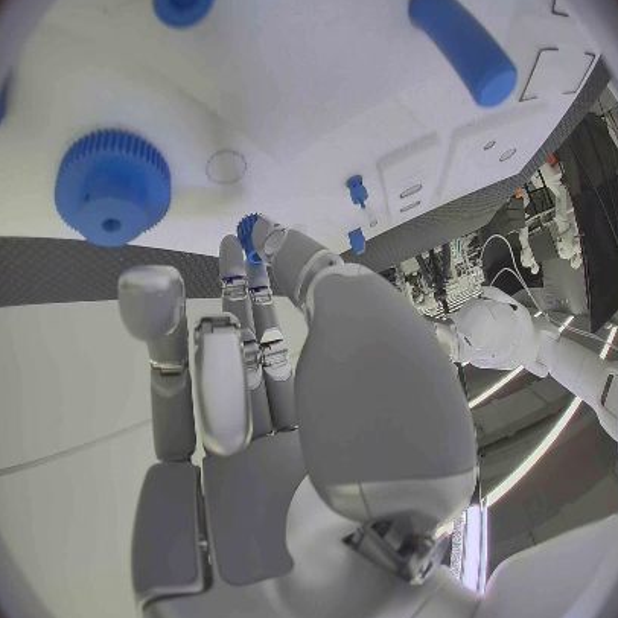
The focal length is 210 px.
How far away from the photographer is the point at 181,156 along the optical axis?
0.263 ft

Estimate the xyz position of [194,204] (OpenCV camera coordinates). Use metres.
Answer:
(-0.076, -0.055, 0.117)

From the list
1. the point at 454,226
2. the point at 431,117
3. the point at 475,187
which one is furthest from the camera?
the point at 454,226

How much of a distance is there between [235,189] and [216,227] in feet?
0.142

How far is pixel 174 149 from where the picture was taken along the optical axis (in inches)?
2.95

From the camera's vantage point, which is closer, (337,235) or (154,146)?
(154,146)

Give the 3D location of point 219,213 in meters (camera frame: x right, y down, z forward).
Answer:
(-0.065, -0.056, 0.138)

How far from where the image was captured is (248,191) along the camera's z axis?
0.127 meters

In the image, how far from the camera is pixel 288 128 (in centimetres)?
8.9

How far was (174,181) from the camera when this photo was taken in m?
0.092

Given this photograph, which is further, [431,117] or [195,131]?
[431,117]

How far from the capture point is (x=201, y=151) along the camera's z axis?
0.083 m

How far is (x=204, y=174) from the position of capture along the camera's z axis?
0.098 metres

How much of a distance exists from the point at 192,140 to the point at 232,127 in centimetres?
2.0

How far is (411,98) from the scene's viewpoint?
3.38 inches

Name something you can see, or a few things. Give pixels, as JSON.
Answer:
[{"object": "blue gear", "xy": [114, 183]}]

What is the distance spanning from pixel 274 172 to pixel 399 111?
0.275 ft

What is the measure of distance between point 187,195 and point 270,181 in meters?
0.054
